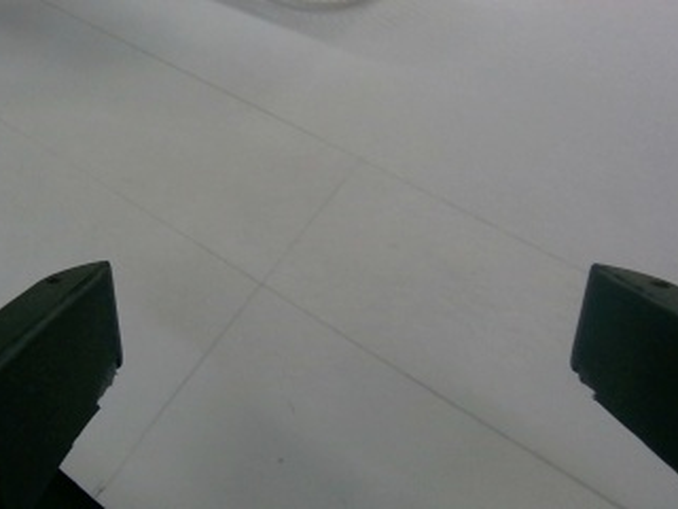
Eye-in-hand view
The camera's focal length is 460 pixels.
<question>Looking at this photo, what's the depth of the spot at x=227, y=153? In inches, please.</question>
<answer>Roughly 9.9 inches.</answer>
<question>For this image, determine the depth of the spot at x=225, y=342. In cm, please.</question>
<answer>20.1 centimetres from the camera.</answer>
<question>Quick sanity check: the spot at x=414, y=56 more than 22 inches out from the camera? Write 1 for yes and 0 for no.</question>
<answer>0</answer>
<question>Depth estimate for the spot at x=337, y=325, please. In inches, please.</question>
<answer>It's 8.2 inches away.</answer>
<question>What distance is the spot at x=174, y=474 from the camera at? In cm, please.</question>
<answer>The spot at x=174, y=474 sits about 17.5 centimetres away.</answer>
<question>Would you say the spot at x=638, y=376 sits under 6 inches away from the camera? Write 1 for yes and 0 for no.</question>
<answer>1</answer>
